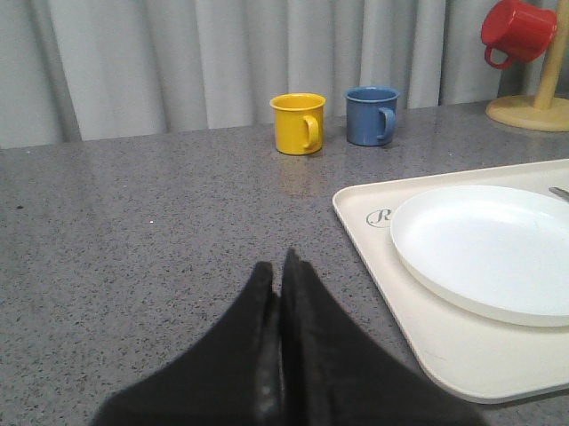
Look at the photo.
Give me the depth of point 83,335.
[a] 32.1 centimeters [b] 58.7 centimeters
a
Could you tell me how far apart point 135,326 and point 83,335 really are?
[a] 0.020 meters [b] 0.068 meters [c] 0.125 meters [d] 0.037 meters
d
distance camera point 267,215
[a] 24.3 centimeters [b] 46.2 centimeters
b
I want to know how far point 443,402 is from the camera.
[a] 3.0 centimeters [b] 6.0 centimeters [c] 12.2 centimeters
b
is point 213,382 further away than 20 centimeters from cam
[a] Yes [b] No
b
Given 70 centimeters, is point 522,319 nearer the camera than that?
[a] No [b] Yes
b
